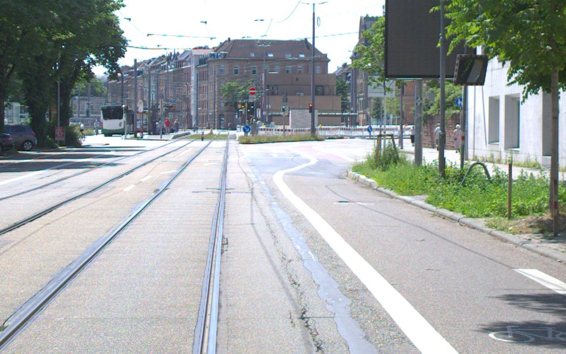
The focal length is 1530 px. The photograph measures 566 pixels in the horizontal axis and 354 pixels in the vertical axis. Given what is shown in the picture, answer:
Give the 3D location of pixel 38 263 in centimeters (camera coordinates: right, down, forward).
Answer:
(-270, 95, 1684)

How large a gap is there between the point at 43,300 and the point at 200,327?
230 cm

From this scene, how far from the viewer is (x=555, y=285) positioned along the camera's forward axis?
594 inches

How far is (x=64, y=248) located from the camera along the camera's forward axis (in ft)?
62.2

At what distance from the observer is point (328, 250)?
18.6 meters

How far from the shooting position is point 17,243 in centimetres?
1958

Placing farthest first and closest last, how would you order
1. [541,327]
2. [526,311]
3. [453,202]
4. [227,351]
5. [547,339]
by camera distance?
[453,202]
[526,311]
[541,327]
[547,339]
[227,351]

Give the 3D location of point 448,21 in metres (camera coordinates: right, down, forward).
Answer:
(4.46, -4.15, 41.26)

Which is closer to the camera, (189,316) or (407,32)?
(189,316)

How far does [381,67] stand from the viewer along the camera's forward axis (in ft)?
160

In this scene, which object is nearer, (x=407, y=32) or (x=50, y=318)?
(x=50, y=318)

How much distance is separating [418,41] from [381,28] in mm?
7176

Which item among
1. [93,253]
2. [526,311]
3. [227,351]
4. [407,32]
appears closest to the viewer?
[227,351]

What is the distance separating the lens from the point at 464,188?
97.8 ft

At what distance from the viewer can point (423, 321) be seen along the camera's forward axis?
12261 millimetres

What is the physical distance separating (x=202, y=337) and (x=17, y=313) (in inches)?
83.7

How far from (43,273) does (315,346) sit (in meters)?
5.79

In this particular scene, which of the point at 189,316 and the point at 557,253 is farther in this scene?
the point at 557,253

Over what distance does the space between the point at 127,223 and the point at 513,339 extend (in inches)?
528

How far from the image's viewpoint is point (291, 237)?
2096cm

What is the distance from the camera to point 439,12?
1625 inches

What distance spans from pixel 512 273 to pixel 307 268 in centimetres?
220

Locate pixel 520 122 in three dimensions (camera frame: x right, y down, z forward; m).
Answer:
(9.23, -2.11, 59.52)
